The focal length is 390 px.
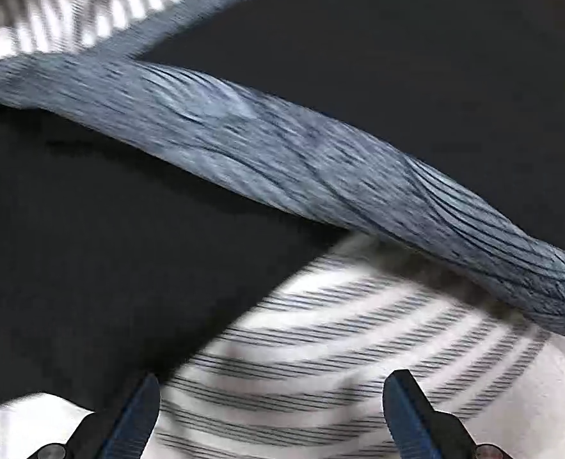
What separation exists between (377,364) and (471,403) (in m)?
0.050

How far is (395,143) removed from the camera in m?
0.176

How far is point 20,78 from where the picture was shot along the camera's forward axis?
163mm

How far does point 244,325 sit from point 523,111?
196 mm

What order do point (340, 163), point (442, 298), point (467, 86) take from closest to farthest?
point (340, 163) → point (442, 298) → point (467, 86)

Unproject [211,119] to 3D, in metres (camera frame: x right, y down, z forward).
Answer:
(-0.026, -0.042, 0.143)

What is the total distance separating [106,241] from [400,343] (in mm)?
132

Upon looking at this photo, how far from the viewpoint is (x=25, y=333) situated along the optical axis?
14.3 cm

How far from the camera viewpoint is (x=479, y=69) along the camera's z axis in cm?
20.1

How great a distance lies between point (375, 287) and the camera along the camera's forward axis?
0.529 ft

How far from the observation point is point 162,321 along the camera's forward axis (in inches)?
5.90

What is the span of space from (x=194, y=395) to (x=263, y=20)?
199mm

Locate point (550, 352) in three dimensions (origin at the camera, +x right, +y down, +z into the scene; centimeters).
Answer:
(13.6, 5.8, 15.8)

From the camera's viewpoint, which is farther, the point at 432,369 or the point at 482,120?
the point at 482,120

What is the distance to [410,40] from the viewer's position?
0.668 ft

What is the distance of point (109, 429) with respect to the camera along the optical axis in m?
0.077

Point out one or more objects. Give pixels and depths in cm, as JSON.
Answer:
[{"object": "white striped bed sheet", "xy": [331, 348], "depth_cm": 15.4}, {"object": "blue-grey inner lining strip", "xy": [331, 174], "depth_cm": 13.3}]

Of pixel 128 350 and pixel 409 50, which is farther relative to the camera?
pixel 409 50
